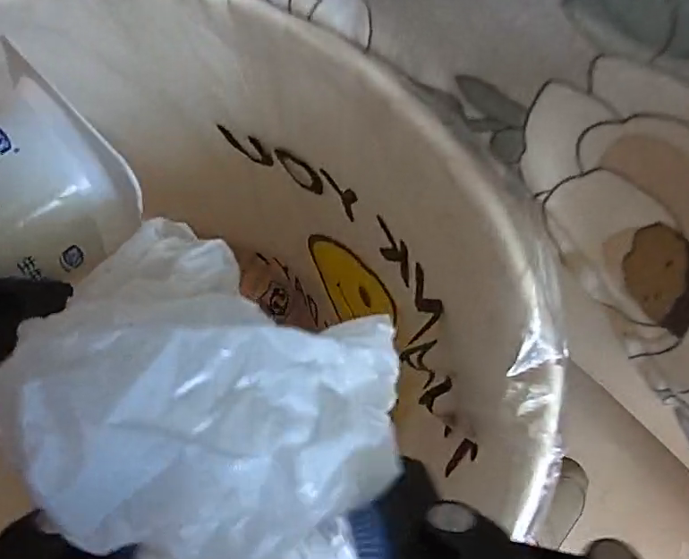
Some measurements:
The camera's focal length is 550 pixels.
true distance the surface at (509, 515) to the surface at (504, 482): 1.0 centimetres
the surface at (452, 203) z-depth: 14.2 centimetres
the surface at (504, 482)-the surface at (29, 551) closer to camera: the surface at (29, 551)
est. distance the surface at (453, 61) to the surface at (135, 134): 14.6 centimetres
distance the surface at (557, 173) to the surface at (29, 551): 13.2 centimetres
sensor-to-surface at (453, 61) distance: 12.3 centimetres
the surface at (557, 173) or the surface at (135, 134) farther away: the surface at (135, 134)
